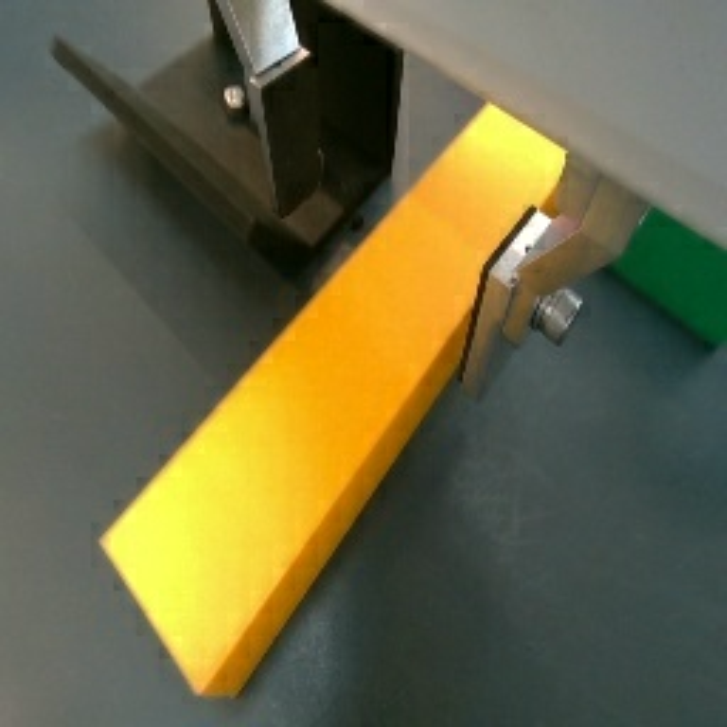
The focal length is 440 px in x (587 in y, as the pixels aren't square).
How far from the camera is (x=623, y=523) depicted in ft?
0.490

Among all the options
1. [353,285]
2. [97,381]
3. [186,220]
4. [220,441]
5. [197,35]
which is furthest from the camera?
[197,35]

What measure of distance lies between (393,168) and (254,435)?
135mm

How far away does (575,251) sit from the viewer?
87 mm

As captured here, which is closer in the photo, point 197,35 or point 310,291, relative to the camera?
point 310,291

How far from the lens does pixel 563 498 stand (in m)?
0.152

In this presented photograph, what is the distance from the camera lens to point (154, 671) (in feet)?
0.420

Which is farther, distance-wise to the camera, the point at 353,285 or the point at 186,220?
the point at 186,220

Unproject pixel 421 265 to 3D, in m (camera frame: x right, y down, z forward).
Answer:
(0.021, -0.024, 0.143)

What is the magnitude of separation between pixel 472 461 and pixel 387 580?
0.044m

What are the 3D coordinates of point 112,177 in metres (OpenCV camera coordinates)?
(-0.114, -0.065, 0.205)

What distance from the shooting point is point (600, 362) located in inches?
6.87

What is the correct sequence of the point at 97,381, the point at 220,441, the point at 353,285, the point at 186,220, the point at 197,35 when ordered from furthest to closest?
the point at 197,35
the point at 186,220
the point at 97,381
the point at 353,285
the point at 220,441

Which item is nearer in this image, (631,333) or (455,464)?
(455,464)

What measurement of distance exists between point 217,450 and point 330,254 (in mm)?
95

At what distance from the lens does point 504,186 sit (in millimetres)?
158

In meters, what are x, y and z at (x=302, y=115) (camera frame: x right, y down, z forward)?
(-0.017, -0.059, 0.140)

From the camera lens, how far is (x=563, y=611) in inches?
5.43

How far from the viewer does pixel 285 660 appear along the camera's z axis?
130mm

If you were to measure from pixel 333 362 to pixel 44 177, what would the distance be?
0.170m

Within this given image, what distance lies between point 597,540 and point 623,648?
0.97 inches

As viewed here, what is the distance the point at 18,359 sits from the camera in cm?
16.6

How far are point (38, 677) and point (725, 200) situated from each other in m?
0.174
